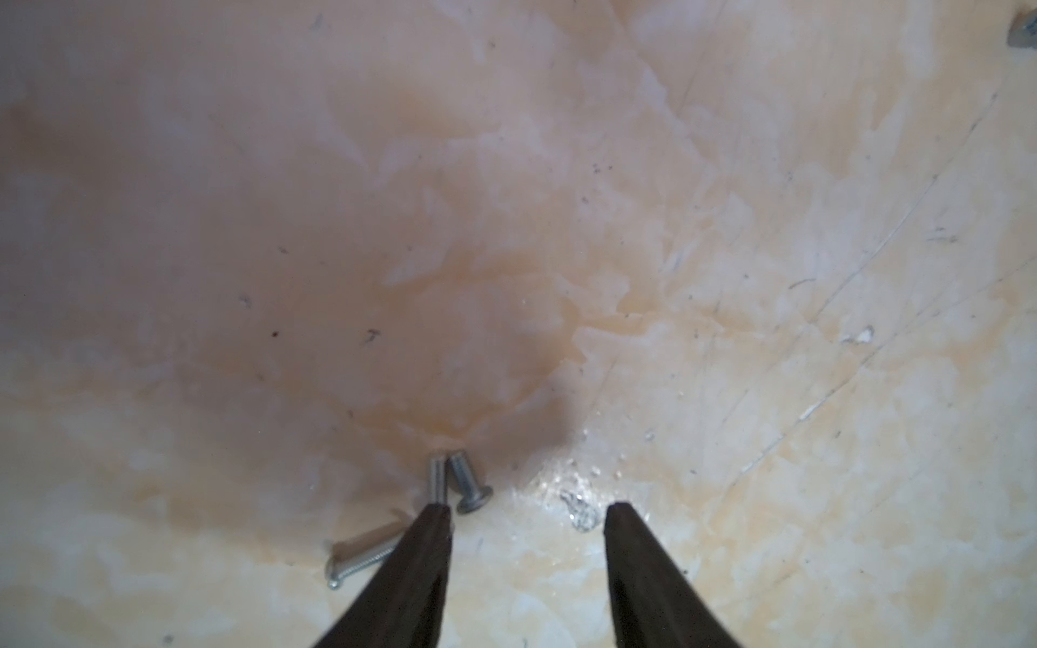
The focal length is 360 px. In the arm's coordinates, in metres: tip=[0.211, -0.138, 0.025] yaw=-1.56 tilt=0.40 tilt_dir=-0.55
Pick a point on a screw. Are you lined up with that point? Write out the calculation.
Screw: at (477, 493)
Going straight down, the gripper lands at: (510, 484)
Gap right in the image ~ -0.010 m
Gap up in the image ~ -0.002 m
Image right, in the arm's axes = (cos(yaw), sin(yaw)) = (cos(-1.56), sin(-1.56)) = (0.011, -1.000)
Image up, in the arm's axes = (-sin(yaw), cos(yaw)) = (1.000, 0.011)
Move = gap right * image right + gap up * image up = -0.010 * (0.011, -1.000) + (-0.002) * (1.000, 0.011) = (-0.002, 0.010) m
Goal = tip + move = (0.211, -0.138) + (-0.002, 0.010) = (0.209, -0.128) m
Length of the move = sqrt((-0.002)**2 + 0.010**2) = 0.010 m
Lined up (within 0.02 m)? 0.010 < 0.02, so yes
